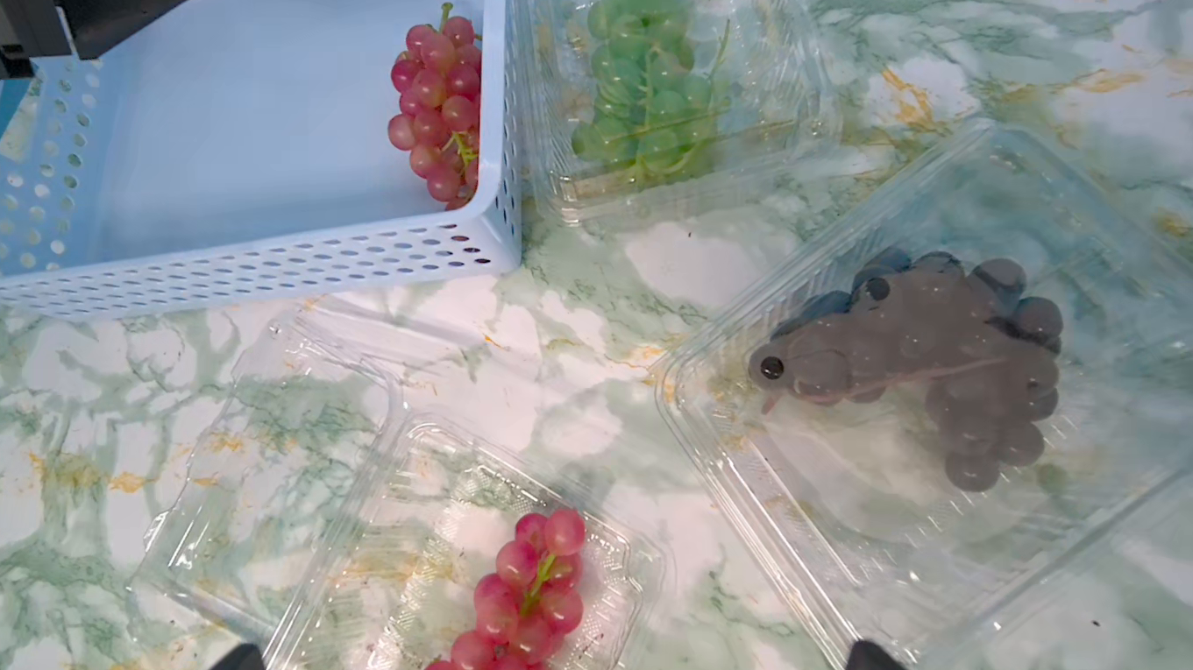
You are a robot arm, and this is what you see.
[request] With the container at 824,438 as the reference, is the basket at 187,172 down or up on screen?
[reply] Up
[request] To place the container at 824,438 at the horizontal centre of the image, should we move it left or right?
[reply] Left
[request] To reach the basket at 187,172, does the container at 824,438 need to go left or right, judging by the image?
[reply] Left
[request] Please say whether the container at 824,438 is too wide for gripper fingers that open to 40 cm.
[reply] No
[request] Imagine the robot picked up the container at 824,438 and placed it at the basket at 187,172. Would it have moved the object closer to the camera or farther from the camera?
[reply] Farther
